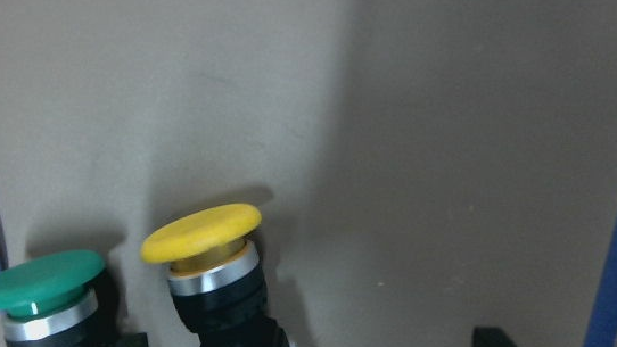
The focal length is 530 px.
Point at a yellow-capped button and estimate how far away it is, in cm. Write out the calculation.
Location: (191, 236)
Edge pixels: (142, 254), (259, 210)
Span in the image = √((259 − 142)² + (254 − 210)²) = 125 px
Physical span ≈ 3.8 cm
Depth = focal length × physical span / span in the image = 530 × 3.8 / 125 = 16.1 cm
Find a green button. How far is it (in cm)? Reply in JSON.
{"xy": [40, 287], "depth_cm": 15.7}
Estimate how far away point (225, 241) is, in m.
0.15
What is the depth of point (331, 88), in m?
0.18
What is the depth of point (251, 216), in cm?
16.1
